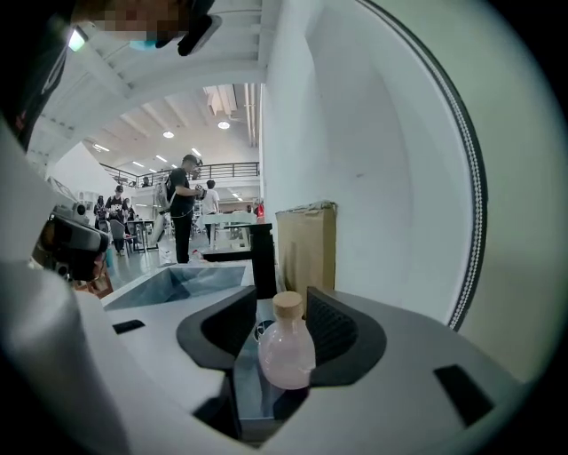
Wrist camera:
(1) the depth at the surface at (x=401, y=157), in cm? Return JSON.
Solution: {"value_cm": 6.6}
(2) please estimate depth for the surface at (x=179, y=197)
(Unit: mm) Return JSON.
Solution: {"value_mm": 1345}
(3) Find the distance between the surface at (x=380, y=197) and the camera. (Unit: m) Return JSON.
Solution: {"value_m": 0.089}
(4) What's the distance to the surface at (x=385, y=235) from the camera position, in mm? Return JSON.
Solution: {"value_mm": 85}
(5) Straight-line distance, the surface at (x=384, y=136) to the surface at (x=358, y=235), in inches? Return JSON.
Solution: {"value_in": 3.5}
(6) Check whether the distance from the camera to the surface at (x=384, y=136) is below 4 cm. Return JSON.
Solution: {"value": false}
